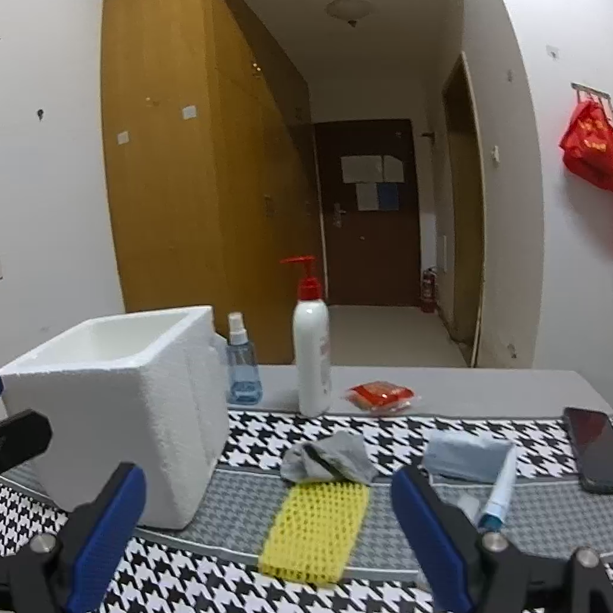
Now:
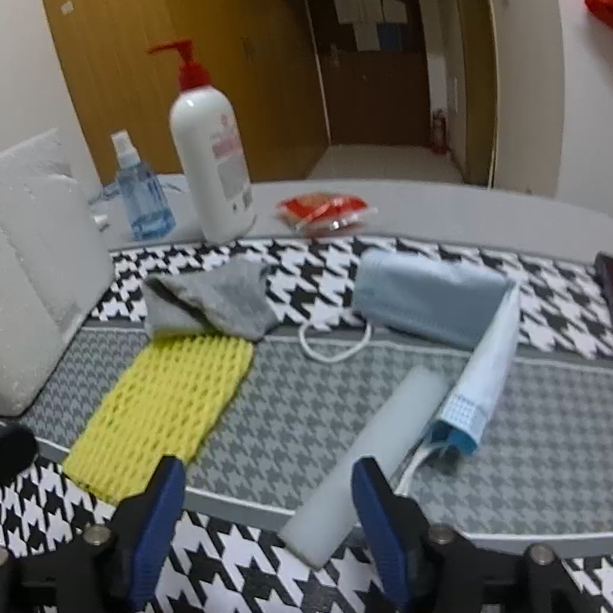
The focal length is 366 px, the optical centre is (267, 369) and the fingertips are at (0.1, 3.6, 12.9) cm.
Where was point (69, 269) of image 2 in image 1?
[214, 422]
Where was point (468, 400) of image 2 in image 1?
[497, 503]
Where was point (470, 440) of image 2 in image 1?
[499, 521]
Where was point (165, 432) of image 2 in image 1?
[334, 536]
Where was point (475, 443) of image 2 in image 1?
[501, 524]
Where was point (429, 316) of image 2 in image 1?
[467, 467]
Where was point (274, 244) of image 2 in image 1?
[352, 421]
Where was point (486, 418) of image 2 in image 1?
[505, 512]
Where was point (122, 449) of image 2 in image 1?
[309, 547]
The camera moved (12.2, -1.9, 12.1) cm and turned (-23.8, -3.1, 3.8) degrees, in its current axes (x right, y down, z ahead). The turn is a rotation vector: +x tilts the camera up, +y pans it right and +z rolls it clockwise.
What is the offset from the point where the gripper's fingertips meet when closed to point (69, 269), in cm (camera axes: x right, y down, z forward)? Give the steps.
Match in image 1: (214, 422)
Lens distortion: too large to triangulate
Depth ≈ 25.6 cm
Right of the camera ≈ -16.0 cm
Down from the camera ≈ -8.1 cm
From the fingertips = (right, down, depth) - fingertips = (-16.0, -8.1, 25.6) - (0.1, 3.6, 12.9) = (-16.1, -11.7, 12.7) cm
Between the fingers? no
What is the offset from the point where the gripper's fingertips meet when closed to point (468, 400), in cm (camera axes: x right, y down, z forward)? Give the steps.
Match in image 1: (497, 503)
Lens distortion: too large to triangulate
Depth ≈ 12.5 cm
Right of the camera ≈ 7.7 cm
Down from the camera ≈ 1.2 cm
From the fingertips = (right, down, depth) - fingertips = (7.7, 1.2, 12.5) - (0.1, 3.6, 12.9) = (7.6, -2.4, -0.4) cm
Between the fingers? no
